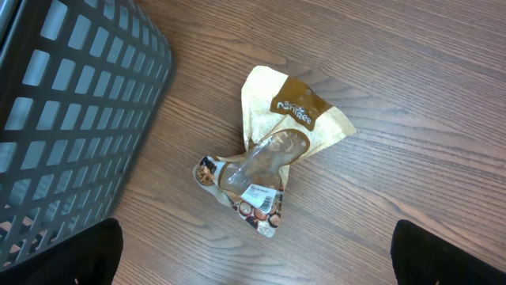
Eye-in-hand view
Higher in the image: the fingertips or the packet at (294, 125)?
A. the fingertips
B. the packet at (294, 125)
B.
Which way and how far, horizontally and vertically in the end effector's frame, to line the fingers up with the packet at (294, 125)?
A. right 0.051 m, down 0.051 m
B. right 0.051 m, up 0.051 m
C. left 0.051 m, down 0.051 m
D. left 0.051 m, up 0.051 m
A.
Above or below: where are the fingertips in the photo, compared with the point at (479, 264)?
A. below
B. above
B.
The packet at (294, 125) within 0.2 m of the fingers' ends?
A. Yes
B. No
B.
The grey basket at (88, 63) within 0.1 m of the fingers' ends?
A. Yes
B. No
B.
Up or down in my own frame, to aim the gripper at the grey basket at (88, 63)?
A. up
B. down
A.
